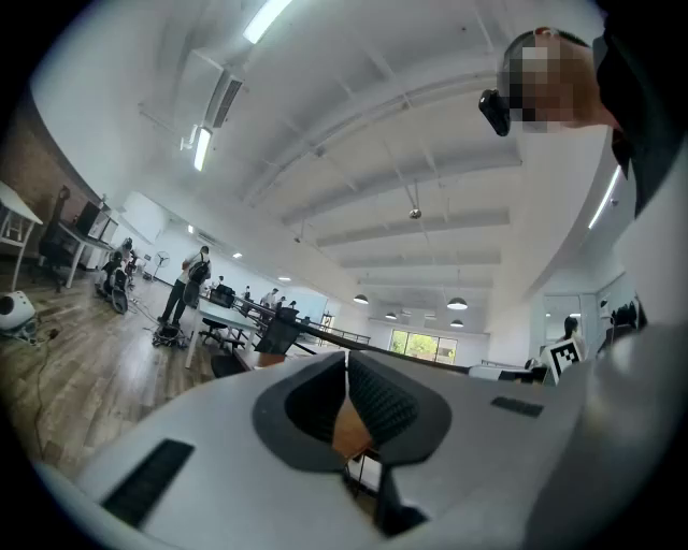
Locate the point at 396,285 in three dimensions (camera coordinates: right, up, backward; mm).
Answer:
(1976, -467, -6023)

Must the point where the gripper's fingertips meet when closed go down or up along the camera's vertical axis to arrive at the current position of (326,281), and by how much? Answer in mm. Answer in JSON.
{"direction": "down", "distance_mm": 294}

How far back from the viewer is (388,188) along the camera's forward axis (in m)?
2.658

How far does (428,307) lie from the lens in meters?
5.986

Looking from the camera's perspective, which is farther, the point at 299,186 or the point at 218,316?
the point at 299,186

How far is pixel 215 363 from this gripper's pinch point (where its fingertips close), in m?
1.658

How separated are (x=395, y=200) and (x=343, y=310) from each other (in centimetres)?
446.8

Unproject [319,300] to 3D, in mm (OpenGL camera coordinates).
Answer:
(-956, -1056, -6165)

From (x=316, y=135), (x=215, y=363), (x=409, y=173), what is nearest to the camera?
(x=215, y=363)

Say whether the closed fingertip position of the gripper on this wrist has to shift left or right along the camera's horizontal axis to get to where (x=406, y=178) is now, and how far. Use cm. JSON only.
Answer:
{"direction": "right", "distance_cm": 105.6}

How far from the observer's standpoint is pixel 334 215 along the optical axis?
13.391 feet

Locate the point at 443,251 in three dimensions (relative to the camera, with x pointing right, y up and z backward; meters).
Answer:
(2.759, 0.592, -4.093)

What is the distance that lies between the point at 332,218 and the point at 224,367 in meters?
3.963

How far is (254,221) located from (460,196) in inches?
197.20

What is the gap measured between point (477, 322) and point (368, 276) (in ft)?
15.616

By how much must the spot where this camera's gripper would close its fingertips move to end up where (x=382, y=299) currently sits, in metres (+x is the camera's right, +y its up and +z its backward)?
(1.586, -1.057, -6.595)

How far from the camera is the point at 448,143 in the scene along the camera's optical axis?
1695 millimetres

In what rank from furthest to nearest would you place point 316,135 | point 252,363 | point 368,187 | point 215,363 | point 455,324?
1. point 455,324
2. point 368,187
3. point 316,135
4. point 215,363
5. point 252,363

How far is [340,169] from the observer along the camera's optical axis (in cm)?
261.5

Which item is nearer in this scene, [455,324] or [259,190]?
[259,190]

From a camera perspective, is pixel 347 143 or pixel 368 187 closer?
pixel 347 143

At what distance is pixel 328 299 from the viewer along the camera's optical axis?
628.0cm

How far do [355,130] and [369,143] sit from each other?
0.360m

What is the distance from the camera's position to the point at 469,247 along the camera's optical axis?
140.29 inches

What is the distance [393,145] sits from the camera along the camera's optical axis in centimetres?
201.6

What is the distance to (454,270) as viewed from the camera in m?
4.444

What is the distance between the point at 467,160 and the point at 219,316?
4054mm
